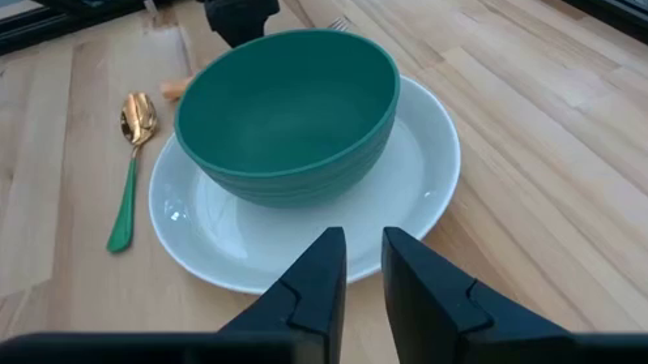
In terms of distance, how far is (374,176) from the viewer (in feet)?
1.026

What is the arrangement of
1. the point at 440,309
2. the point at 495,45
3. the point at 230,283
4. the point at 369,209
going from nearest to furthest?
the point at 440,309
the point at 230,283
the point at 369,209
the point at 495,45

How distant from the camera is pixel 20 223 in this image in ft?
1.150

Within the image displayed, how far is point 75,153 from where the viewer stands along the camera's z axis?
40.1cm

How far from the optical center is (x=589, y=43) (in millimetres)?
384

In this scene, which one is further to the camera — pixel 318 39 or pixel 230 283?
pixel 318 39

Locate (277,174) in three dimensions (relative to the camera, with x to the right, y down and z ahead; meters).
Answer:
(-0.025, -0.004, 0.231)

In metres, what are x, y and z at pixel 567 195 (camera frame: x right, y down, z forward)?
(0.165, 0.009, 0.282)

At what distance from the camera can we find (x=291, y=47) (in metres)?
0.330

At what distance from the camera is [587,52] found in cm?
37.6

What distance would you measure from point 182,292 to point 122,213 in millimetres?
98

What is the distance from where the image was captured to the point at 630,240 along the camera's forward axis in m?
0.254

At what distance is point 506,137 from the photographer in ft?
1.065

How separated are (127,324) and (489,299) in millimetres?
266

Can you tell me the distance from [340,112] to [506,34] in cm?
20.7

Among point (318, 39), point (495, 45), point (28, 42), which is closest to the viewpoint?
point (318, 39)

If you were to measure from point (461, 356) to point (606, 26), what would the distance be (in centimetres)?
45.7

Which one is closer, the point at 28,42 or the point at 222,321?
the point at 222,321

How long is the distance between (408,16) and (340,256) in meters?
0.439

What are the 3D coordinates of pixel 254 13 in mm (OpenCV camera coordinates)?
(-54, -130, 322)

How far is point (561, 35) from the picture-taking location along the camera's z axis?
400 mm

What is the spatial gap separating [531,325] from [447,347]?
0.013 meters

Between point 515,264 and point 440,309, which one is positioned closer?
point 440,309
